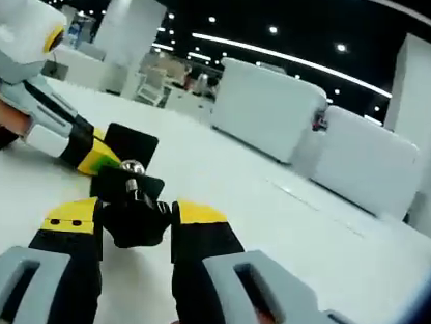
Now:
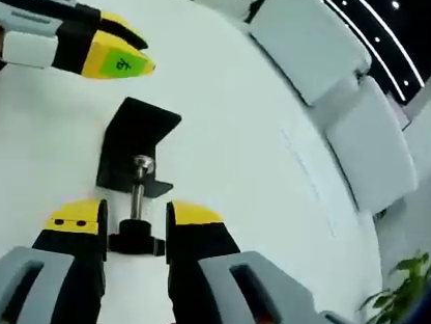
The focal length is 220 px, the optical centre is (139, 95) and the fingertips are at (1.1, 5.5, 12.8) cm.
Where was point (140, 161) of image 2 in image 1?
[131, 165]
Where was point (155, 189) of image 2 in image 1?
[148, 182]
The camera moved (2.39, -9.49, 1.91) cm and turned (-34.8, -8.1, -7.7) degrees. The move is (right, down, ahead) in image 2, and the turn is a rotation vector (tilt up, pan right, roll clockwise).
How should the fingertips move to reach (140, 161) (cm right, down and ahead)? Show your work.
In image 1: (131, 165)
Lens distortion: small
Without the rotation = (131, 165) rotated by (34.8, 8.1, 7.7) degrees = (163, 28)
Shift in y = 28 - 161 = -133 px
Pixels from centre = 28 - 95 = -67 px
Depth = (focal length · move down - pixels from centre · move ahead) / shift = (220 · (-9.49) - (-67) · 1.91) / (-133) = (-2087.8 - (-127.97)) / (-133) = -1959.83 / (-133) = 14.7 cm
Right of the camera = (x - centre x) · depth / focal length = (140 - 139) · 14.7 / 220 = 0.1 cm
Down from the camera = (y - centre y) · depth / focal length = (161 - 95) · 14.7 / 220 = 4.4 cm
From the fingertips = (right, down, depth) - fingertips = (0.1, 4.4, 14.7) - (1.1, 5.5, 12.8) = (-1.0, -1.1, 1.9) cm
If I closed now, would that point be between the fingertips? no
